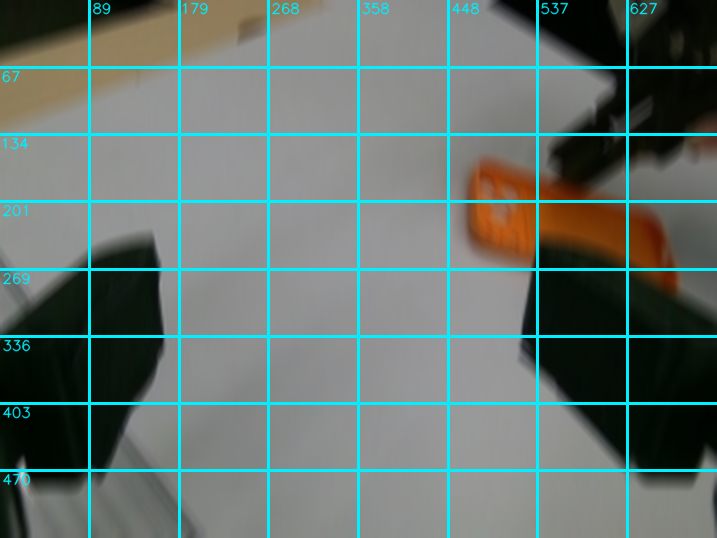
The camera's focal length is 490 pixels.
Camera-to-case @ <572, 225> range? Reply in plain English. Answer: Along the camera's viewing axis, the case @ <572, 225> is 14.7 inches out.
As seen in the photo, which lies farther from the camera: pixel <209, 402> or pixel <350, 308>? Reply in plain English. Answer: For pixel <209, 402> versus pixel <350, 308>, the deeper object is pixel <350, 308>.
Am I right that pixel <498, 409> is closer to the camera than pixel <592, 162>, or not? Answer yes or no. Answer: Yes.
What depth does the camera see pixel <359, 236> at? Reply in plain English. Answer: Pixel <359, 236> appears at a camera distance of 12.5 inches.
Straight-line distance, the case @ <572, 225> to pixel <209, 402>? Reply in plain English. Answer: The Euclidean distance from the case @ <572, 225> to pixel <209, 402> measures 11.3 inches.
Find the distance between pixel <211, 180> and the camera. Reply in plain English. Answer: Judging by eye, pixel <211, 180> is 12.3 inches from the camera.
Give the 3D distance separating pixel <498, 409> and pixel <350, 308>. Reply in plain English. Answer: The straight-line distance between pixel <498, 409> and pixel <350, 308> is 3.9 inches.
